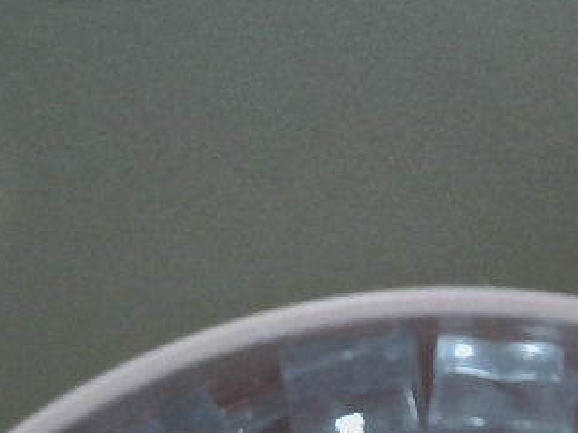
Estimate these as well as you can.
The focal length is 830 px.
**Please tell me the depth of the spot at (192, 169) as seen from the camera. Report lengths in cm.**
I'd say 21.0 cm.

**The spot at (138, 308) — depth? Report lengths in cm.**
It's about 21.2 cm away.

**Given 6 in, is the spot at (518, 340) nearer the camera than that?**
Yes.

